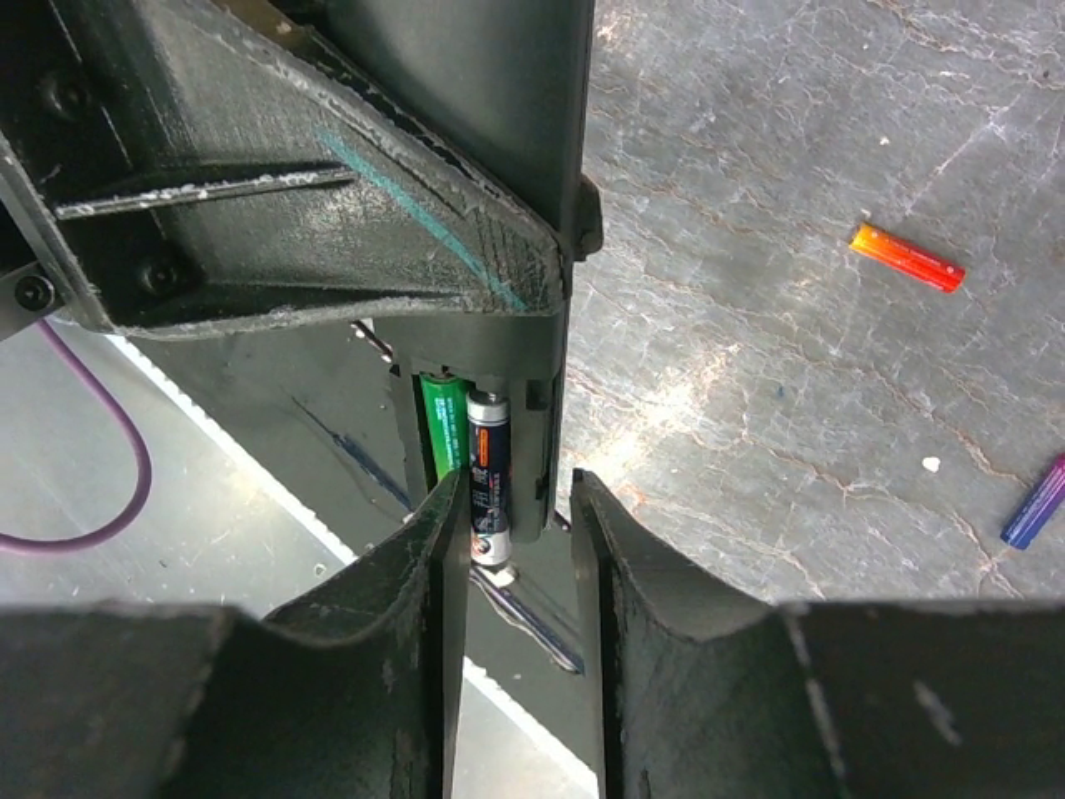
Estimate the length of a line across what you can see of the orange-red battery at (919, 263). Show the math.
Actual size ≈ 4.2 cm
Edge pixels: (856, 235), (960, 282)
Size in the image = sqrt((960 - 856)^2 + (282 - 235)^2) = 114 px
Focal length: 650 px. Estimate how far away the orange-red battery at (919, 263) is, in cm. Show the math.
Distance = focal length * actual size / size in the image = 650 * 4.2 / 114 = 23.9 cm
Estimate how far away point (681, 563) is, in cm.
9.1
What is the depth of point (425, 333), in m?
0.122
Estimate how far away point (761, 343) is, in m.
0.281
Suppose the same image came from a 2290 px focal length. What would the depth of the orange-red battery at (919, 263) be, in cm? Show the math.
Distance = focal length * actual size / size in the image = 2290 * 4.2 / 114 = 84.4 cm
